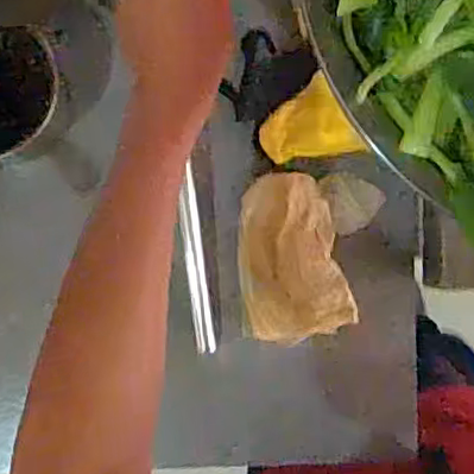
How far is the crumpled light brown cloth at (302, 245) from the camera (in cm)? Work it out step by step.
Edge pixels: (263, 175), (307, 339)
Real size ≈ 17.0 cm
Apparent size = √((307 − 263)² + (339 − 175)²) = 170 px
Focal length ≈ 720 px
Distance = focal length × real size ÷ apparent size = 720 × 17.0 ÷ 170 = 72.0 cm
